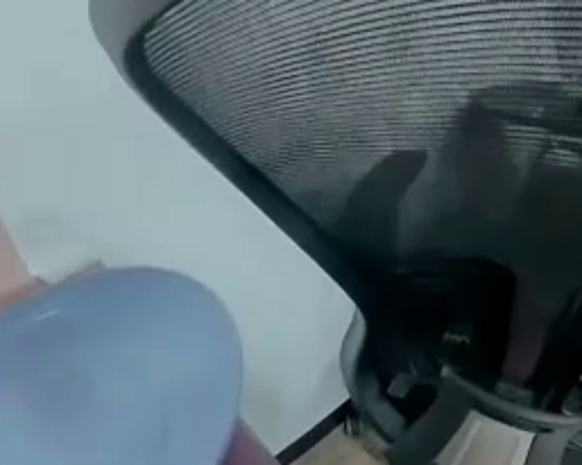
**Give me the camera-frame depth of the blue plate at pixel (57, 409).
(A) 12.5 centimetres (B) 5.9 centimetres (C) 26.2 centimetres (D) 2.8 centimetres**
(A)

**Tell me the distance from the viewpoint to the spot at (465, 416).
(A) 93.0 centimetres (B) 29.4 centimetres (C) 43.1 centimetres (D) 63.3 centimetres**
(B)

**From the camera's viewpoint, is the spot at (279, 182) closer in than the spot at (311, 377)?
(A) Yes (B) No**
(A)

